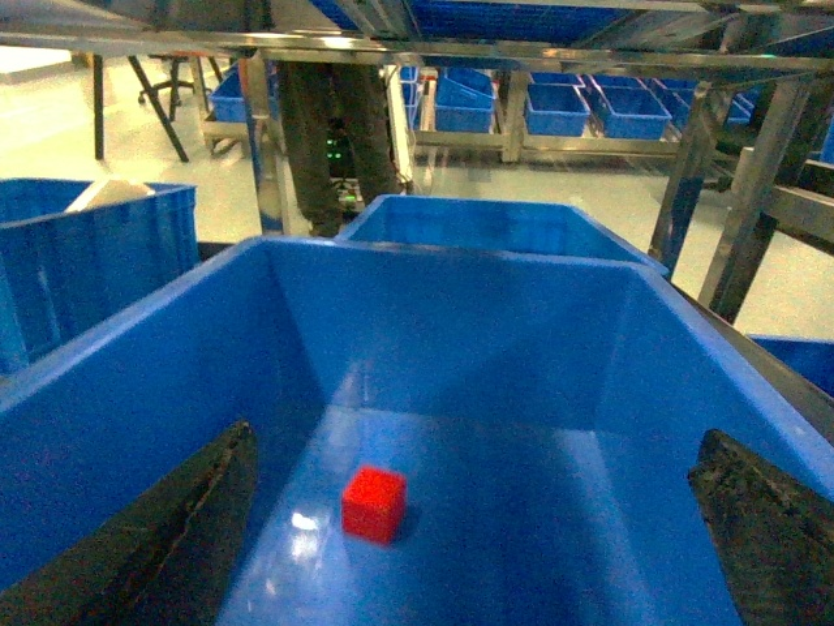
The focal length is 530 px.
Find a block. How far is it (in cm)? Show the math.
Pixel: (374, 504)
Edges: (365, 539), (382, 470)
Size in pixels = √((382 - 365)² + (539 - 470)²) = 71 px
Real size ≈ 4.9 cm
Depth = focal length · real size / size in pixels = 530 · 4.9 / 71 = 36.6 cm
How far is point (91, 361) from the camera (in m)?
0.259
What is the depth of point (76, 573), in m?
0.063
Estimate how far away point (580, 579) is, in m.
0.356
